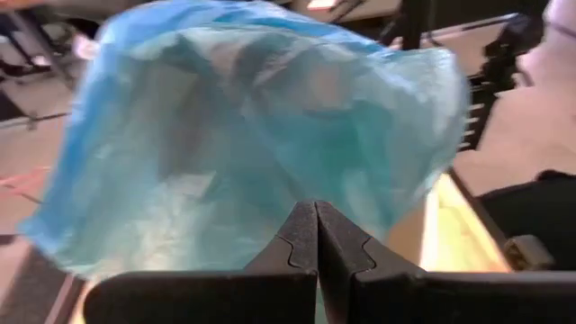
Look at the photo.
distant one of pixel (x=38, y=285), pixel (x=445, y=208): pixel (x=38, y=285)
distant one of pixel (x=34, y=111), pixel (x=276, y=257): pixel (x=34, y=111)
distant one of pixel (x=549, y=210), pixel (x=57, y=89): pixel (x=57, y=89)
lens-to-pixel (x=496, y=71) distance: 71.5cm
